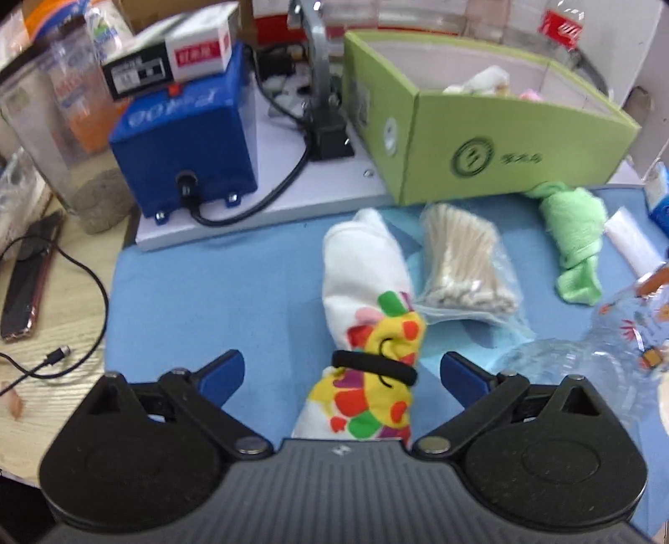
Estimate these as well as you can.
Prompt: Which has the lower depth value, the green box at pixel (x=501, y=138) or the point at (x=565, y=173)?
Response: green box at pixel (x=501, y=138)

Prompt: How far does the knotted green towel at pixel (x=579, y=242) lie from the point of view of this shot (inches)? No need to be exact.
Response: 7

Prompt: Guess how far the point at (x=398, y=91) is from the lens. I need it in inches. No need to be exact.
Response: 6

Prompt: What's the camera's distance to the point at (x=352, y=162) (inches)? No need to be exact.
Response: 9

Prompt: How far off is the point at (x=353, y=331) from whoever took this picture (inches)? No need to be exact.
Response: 6

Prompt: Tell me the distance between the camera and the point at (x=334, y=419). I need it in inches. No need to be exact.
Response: 5

